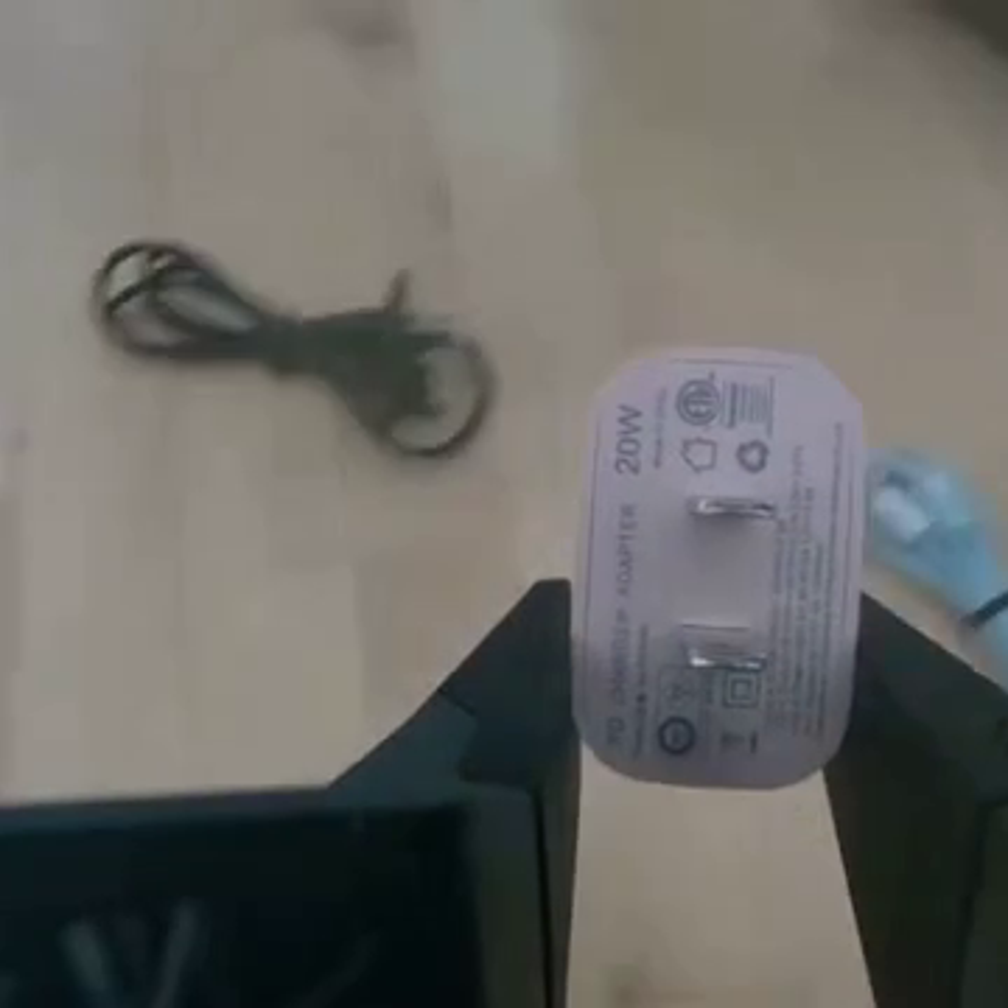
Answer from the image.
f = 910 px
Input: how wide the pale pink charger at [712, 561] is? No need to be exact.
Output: 3cm.
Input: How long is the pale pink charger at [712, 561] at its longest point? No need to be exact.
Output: 4cm.
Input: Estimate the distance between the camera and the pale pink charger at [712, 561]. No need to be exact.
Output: 9cm.
